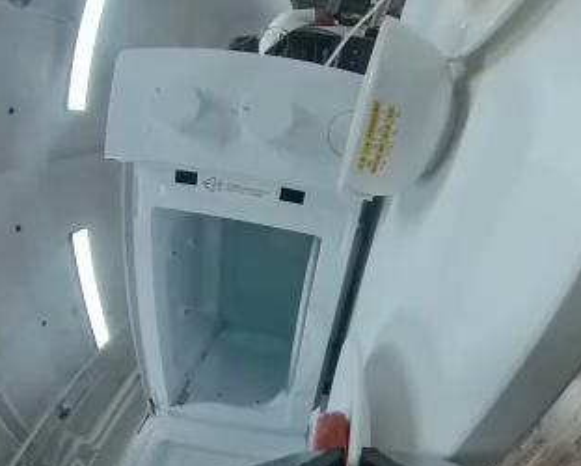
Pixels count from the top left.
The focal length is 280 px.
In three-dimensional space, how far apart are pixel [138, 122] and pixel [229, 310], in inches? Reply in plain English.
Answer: As the crow flies, pixel [138, 122] to pixel [229, 310] is 16.9 inches.
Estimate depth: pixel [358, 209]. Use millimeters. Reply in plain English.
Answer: In this image, the depth of pixel [358, 209] is roughly 262 millimeters.
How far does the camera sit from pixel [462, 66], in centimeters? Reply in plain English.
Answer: The estimated depth of pixel [462, 66] from the camera is 13.5 centimeters.
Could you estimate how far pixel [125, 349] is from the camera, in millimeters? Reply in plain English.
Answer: Seen from the camera, pixel [125, 349] lies at a depth of 3591 millimeters.
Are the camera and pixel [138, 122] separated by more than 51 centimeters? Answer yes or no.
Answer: no
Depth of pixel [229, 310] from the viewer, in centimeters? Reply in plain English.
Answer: Pixel [229, 310] has a depth from the camera of 58.3 centimeters.
